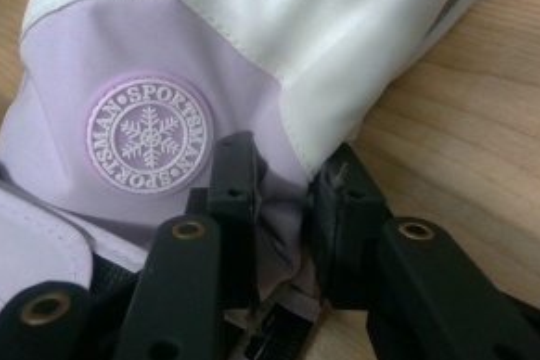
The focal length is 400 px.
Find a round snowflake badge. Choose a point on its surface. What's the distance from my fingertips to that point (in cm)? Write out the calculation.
Where the fingertips would meet: at (270, 173), depth ≈ 11.2 cm
Round snowflake badge: at (149, 138), depth ≈ 8.9 cm
Forward = object depth − fingertip depth = 8.9 − 11.2 = -2.3 cm
Right of the fingertips ≈ -2.9 cm
Down from the fingertips ≈ -0.9 cm
Straight-line distance = √(forward² + right² + down²) = √((-2.3)² + (-2.9)² + (-0.9)²) = 3.8 cm
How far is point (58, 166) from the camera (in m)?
0.091
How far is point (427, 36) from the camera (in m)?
0.123
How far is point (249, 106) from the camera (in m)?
0.093
